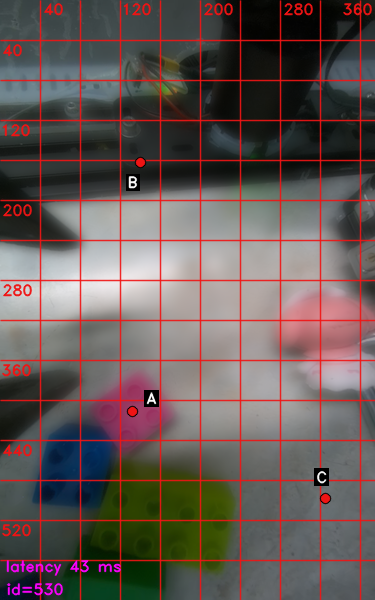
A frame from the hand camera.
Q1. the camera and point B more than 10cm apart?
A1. Yes.

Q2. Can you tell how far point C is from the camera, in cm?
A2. 13.3cm.

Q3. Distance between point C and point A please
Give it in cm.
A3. I'd say 12.8cm.

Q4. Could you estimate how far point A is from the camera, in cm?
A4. About 11.4cm from the camera.

